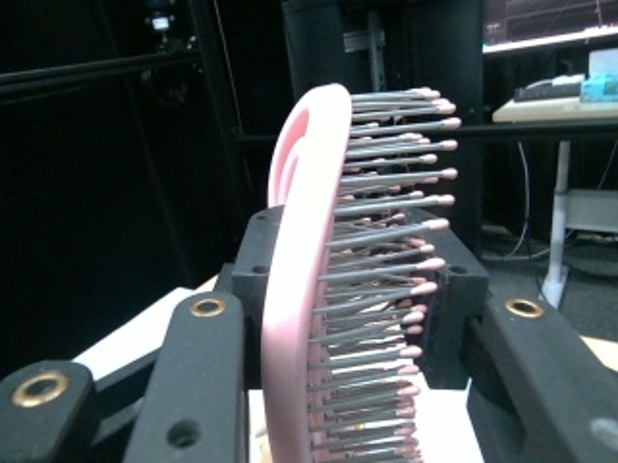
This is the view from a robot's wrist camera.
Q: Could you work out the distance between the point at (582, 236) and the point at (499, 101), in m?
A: 0.739 m
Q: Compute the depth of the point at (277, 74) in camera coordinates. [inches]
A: 55.2 in
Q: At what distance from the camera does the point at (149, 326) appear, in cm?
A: 57.1 cm
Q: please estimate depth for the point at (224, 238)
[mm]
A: 1663 mm
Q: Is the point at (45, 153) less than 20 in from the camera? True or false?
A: False
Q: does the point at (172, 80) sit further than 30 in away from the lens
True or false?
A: True
